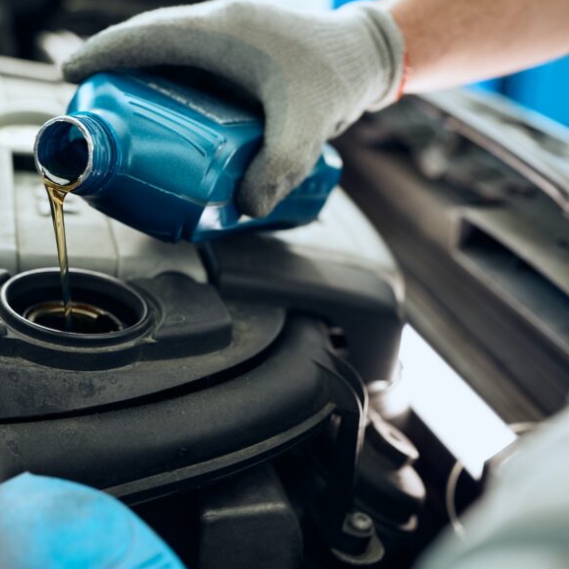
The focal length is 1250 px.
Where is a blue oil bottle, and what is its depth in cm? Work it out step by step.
Location: (167, 159)
Opposite edges: (43, 126), (325, 199)
Size in pixels = √((325 - 43)² + (199 - 126)²) = 291 px
Physical size ≈ 18.1 cm
Distance from the camera = focal length · physical size / size in pixels = 1250 · 18.1 / 291 = 77.7 cm
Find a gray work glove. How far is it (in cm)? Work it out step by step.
Location: (271, 70)
Opposite edges: (87, 42), (395, 94)
Size in pixels = √((395 - 87)² + (94 - 42)²) = 312 px
Physical size ≈ 21.4 cm
Distance from the camera = focal length · physical size / size in pixels = 1250 · 21.4 / 312 = 85.7 cm
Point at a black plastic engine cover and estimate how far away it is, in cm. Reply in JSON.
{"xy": [33, 374], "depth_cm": 71.5}
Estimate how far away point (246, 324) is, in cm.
81.4
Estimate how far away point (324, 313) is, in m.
0.86
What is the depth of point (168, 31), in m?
0.85
